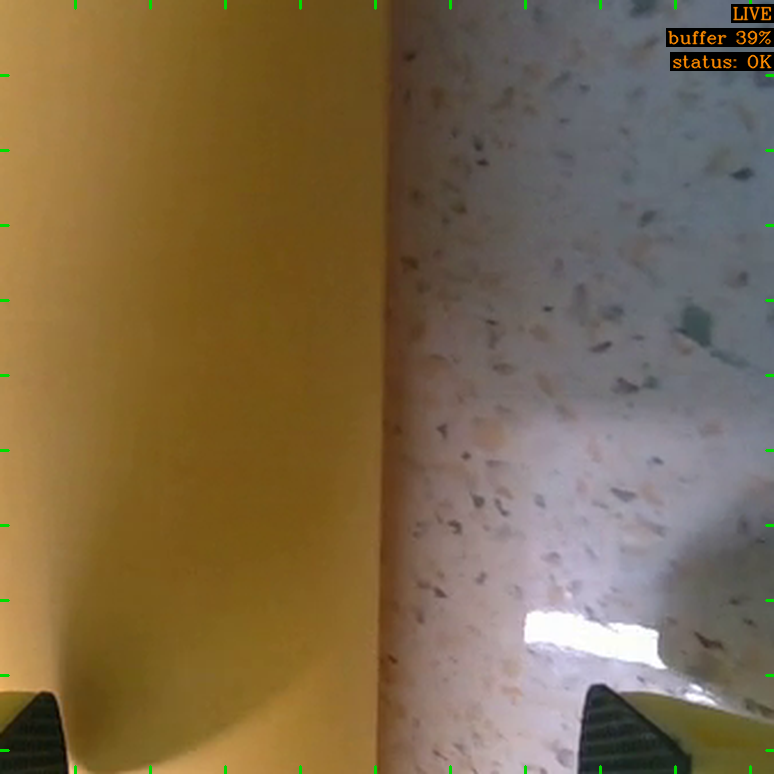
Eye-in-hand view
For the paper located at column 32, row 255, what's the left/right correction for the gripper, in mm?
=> 26 mm to the left
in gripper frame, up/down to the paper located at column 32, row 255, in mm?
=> 48 mm up
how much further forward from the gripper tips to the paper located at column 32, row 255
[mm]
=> ~10 mm
